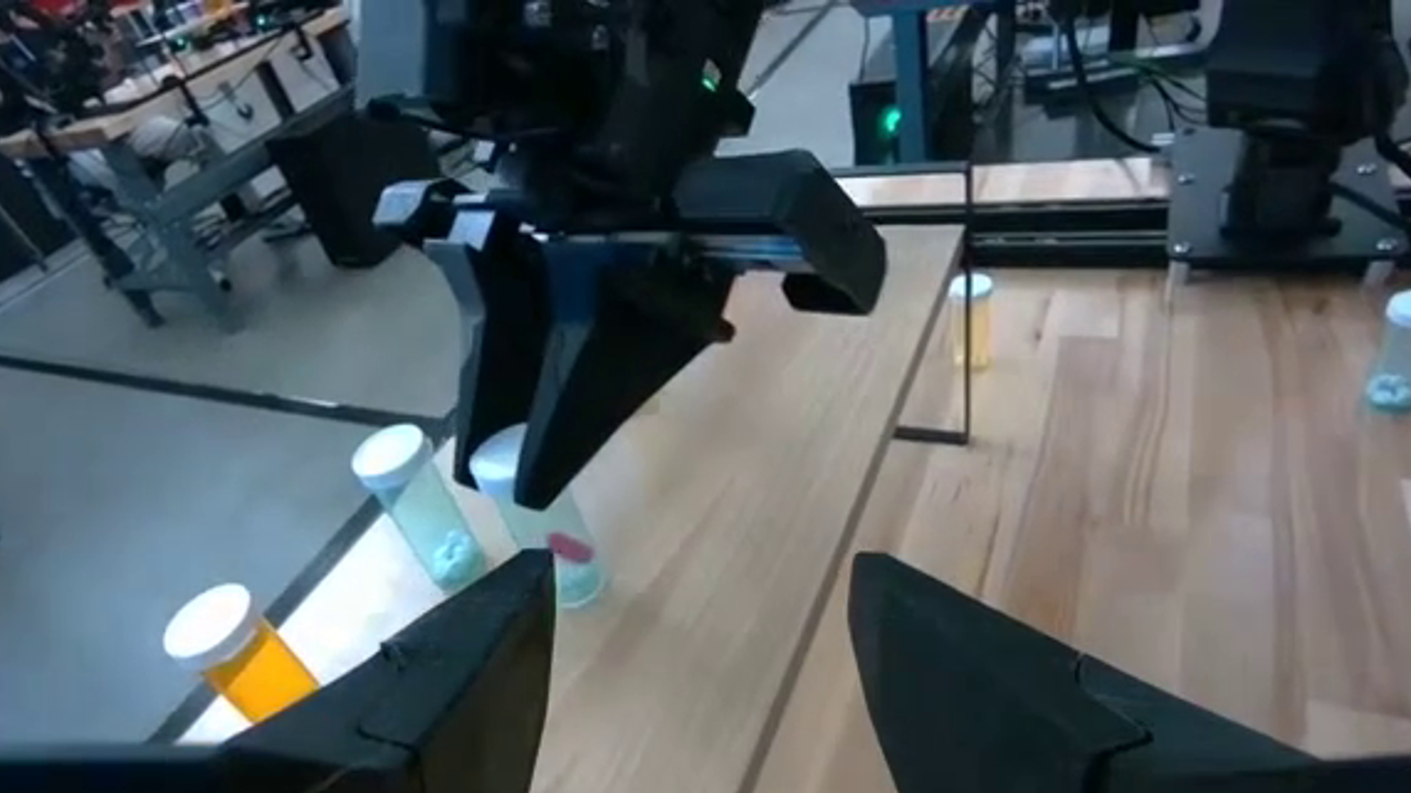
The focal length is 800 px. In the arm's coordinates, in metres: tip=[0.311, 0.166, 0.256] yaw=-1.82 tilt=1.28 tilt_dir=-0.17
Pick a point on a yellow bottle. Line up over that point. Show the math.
Yellow bottle: at (226, 643)
Spot straight below the gripper: below the image
Offset right in the image ≈ -0.152 m
Offset up in the image ≈ 0.072 m
Image right, in the arm's axes = (cos(yaw), sin(yaw)) = (cos(-1.82), sin(-1.82)) = (-0.247, -0.969)
Image up, in the arm's axes = (-sin(yaw), cos(yaw)) = (0.969, -0.247)
Move = offset right × image right + offset up × image up = -0.152 × (-0.247, -0.969) + 0.072 × (0.969, -0.247) = (0.107, 0.130) m
Target = tip + move = (0.311, 0.166) + (0.107, 0.130) = (0.418, 0.296) m
Length of the move = √(0.107² + 0.130²) = 0.168 m
Lined up before the move (within 0.02 m)? 0.168 ≥ 0.02, so no
